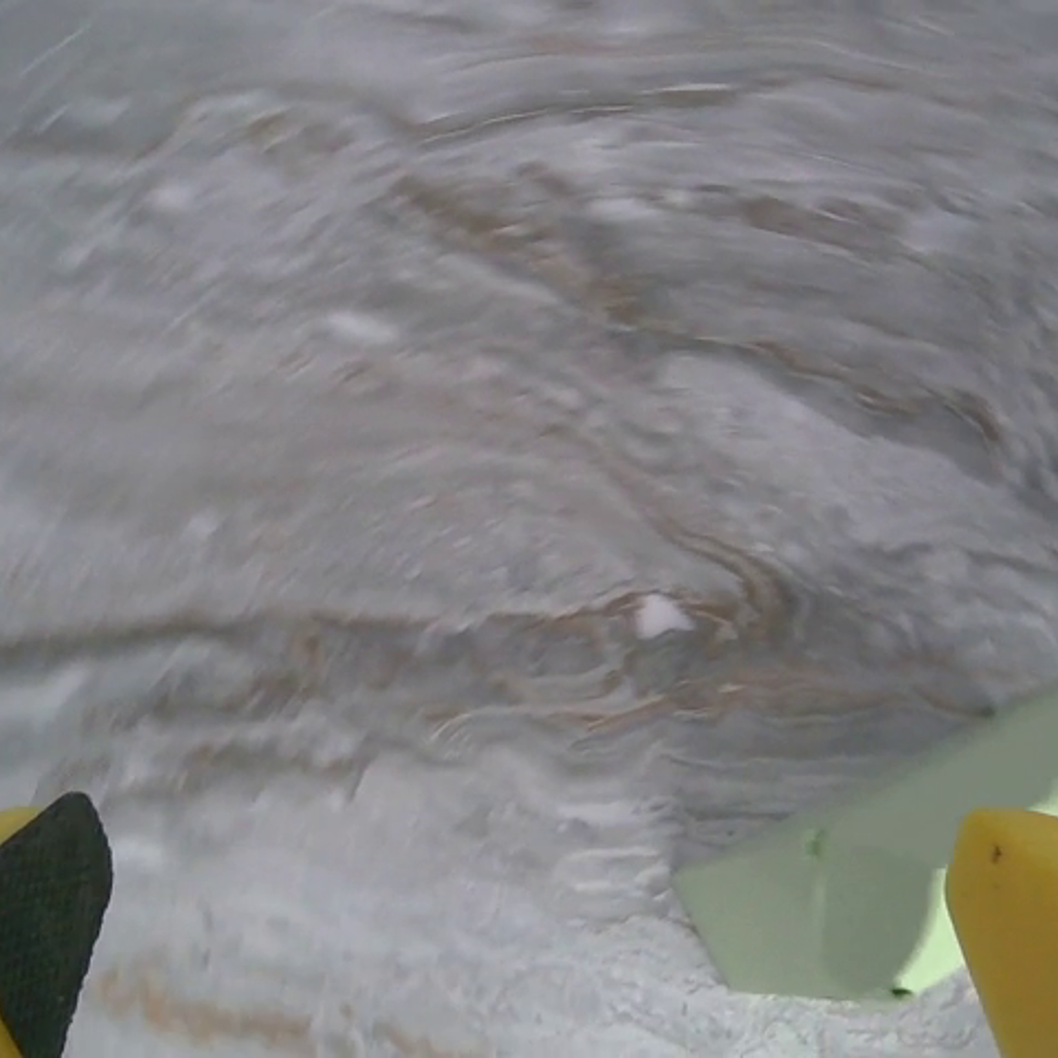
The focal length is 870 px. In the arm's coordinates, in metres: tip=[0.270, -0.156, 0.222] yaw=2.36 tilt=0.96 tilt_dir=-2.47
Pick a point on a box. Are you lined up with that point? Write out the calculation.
Box: pixel (849, 893)
Where the gripper would land, going straight down: (418, 956)
Gap right in the picture ~ 0.091 m
Gap up in the picture ~ 0.008 m
Picture right, in the arm's axes = (cos(yaw), sin(yaw)) = (cos(2.36), sin(2.36)) = (-0.710, 0.704)
Picture up, in the arm's axes = (-sin(yaw), cos(yaw)) = (-0.704, -0.710)
Move = gap right * picture right + gap up * picture up = 0.091 * (-0.710, 0.704) + 0.008 * (-0.704, -0.710) = (-0.070, 0.058) m
Goal = tip + move = (0.270, -0.156) + (-0.070, 0.058) = (0.200, -0.098) m
Length of the move = sqrt((-0.070)**2 + 0.058**2) = 0.091 m
Lined up (within 0.02 m)? 0.091 >= 0.02, so no
